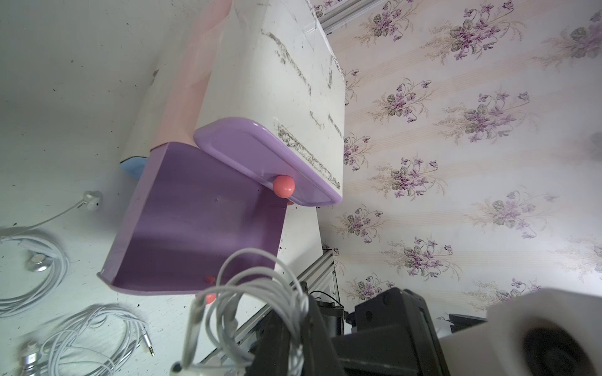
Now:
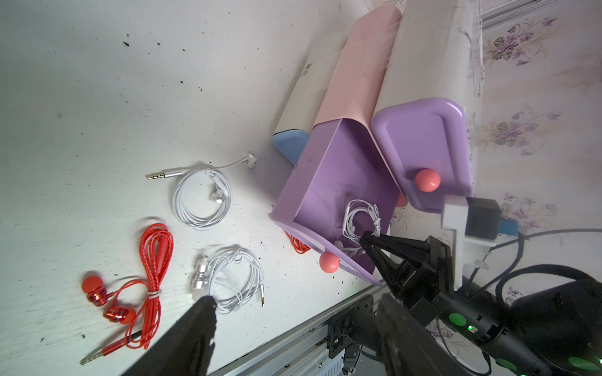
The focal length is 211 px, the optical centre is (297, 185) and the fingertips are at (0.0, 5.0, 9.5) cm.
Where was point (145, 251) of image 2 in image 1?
out of view
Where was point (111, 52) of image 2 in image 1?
out of view
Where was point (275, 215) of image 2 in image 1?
[102, 277]
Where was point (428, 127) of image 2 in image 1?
[245, 142]
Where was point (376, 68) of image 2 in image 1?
[202, 78]
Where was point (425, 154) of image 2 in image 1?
[266, 163]
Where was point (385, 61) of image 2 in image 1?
[209, 69]
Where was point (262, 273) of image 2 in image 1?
[144, 321]
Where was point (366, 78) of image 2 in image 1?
[193, 90]
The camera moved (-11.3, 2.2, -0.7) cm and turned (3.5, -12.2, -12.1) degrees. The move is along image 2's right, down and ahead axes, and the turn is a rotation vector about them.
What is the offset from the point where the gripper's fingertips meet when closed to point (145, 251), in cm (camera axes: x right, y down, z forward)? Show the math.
Match in image 1: out of view, so can't triangulate
Depth by eye: about 19.4 cm
Right of the camera: about -14.0 cm
Down from the camera: about 5.7 cm
From the fingertips = (right, down, depth) - fingertips = (-14.0, 5.7, 19.4) - (0.0, 5.0, 9.5) = (-14.0, 0.7, 9.9) cm
Between the fingers? no
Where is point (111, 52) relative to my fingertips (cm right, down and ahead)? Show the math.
Match in image 1: out of view, so can't triangulate
Depth by eye: about 18.5 cm
Right of the camera: about -16.3 cm
Down from the camera: about -10.9 cm
From the fingertips = (right, down, depth) - fingertips = (-16.3, -10.9, 18.5) - (0.0, 5.0, 9.5) = (-16.3, -15.9, 9.0) cm
Between the fingers? no
